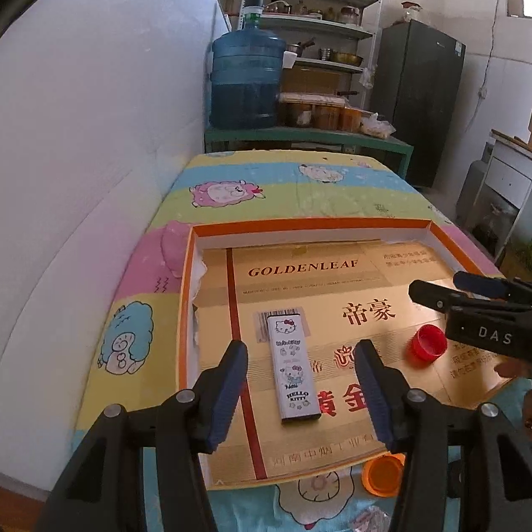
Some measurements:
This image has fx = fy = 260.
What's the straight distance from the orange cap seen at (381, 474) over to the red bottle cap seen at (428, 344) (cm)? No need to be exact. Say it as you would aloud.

Twelve centimetres

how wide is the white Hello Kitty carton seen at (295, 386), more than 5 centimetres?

No

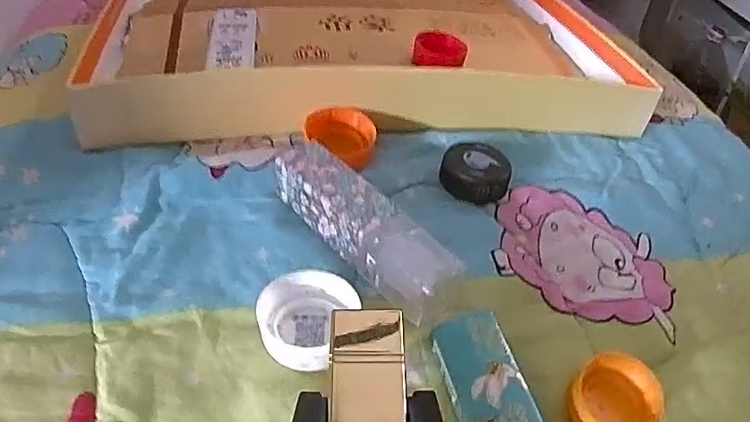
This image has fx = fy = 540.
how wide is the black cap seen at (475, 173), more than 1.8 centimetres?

Yes

